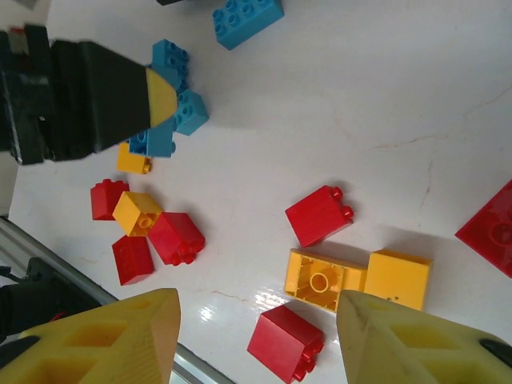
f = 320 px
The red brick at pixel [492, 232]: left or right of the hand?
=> Right, as far as I can tell.
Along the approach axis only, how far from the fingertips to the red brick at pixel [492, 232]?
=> Around 0.068 m to go.
